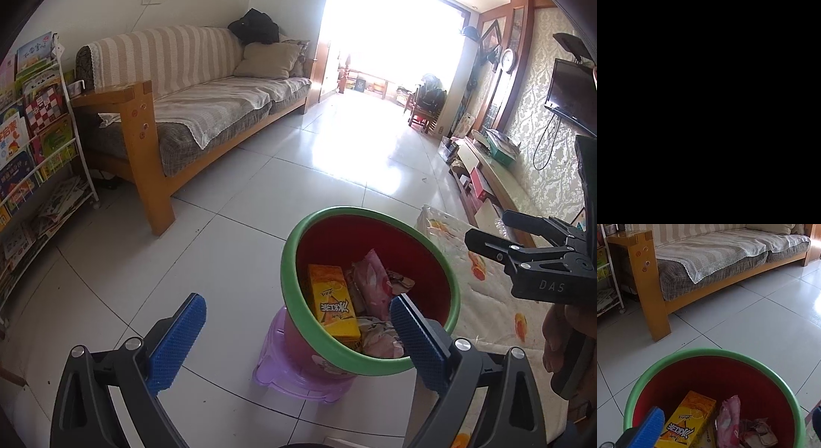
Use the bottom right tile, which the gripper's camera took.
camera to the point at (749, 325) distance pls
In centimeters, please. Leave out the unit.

107.1

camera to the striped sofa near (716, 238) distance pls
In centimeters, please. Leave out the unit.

125.6

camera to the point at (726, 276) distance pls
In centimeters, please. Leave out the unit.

107.8

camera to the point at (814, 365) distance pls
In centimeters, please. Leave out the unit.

81.9

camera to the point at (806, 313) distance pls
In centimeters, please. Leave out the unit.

115.2

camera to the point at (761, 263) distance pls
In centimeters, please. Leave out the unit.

122.7

